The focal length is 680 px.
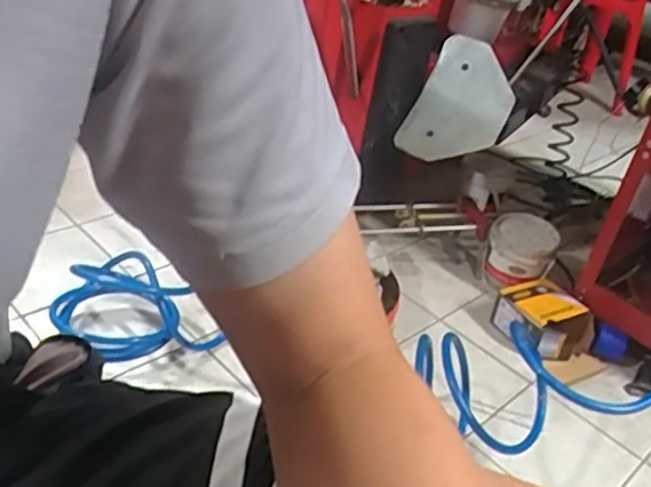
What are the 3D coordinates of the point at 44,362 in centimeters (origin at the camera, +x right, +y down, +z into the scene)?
(-18.3, 7.8, 44.2)

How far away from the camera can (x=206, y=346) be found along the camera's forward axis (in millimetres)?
1082

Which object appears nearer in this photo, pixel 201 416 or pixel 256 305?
pixel 256 305

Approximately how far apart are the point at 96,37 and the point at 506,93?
3.386 ft

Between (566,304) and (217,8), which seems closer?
(217,8)

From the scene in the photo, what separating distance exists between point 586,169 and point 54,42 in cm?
167.9

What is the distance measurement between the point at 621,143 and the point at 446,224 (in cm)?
55.8

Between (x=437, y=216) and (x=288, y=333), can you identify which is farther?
(x=437, y=216)

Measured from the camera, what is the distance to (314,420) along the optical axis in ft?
0.981

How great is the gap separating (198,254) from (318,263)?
2.01 inches

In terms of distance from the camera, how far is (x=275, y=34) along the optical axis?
0.250m

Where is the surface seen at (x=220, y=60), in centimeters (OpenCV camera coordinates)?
(-3.7, -6.5, 23.9)

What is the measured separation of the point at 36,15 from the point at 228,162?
0.084 m

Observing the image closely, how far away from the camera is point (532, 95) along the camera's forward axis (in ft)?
4.313

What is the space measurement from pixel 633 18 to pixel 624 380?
4.091 feet

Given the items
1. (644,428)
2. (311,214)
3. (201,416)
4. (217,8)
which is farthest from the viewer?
(644,428)

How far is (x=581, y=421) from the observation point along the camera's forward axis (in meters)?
1.073

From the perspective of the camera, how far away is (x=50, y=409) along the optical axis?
0.399m

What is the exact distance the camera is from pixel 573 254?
1.440 m

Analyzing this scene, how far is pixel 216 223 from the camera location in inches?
10.49

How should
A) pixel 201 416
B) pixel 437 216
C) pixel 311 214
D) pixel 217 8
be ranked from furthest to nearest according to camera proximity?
1. pixel 437 216
2. pixel 201 416
3. pixel 311 214
4. pixel 217 8

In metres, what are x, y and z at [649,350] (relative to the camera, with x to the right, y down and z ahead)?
(0.540, 0.178, 1.131)

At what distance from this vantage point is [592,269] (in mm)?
1208
